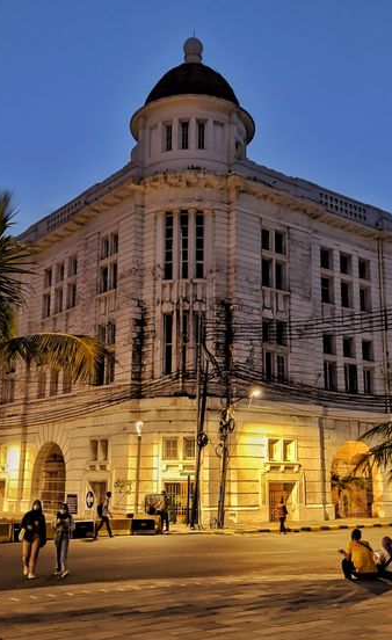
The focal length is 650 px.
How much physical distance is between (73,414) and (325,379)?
14.7 m

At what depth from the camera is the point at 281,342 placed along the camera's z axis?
1429 inches

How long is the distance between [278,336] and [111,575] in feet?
77.7

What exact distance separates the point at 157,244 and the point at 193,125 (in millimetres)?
7189

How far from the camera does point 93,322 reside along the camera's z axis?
37.6m

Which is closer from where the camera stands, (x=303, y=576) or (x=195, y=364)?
(x=303, y=576)

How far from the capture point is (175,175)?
3483cm

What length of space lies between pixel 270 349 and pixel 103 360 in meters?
25.1

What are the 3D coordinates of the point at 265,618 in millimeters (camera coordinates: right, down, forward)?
(955, 4132, 8939)

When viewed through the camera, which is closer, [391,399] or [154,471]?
[154,471]

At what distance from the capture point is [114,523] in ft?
86.8

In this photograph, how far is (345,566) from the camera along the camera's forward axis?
13221mm

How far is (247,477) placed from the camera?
106 ft

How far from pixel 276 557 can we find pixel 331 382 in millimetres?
22059

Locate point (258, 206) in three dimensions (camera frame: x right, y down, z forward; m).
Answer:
(3.46, -6.31, 36.66)

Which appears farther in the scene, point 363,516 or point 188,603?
point 363,516

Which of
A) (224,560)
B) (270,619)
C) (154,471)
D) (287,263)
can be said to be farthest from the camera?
(287,263)

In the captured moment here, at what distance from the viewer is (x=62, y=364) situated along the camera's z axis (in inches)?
414

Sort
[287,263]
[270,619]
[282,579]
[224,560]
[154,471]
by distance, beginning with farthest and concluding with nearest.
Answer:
1. [287,263]
2. [154,471]
3. [224,560]
4. [282,579]
5. [270,619]

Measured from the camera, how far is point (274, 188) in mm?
36812

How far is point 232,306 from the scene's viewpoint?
34.0 meters

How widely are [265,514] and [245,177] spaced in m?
17.6

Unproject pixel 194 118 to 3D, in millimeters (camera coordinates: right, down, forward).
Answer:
(-98, -11246, 36834)
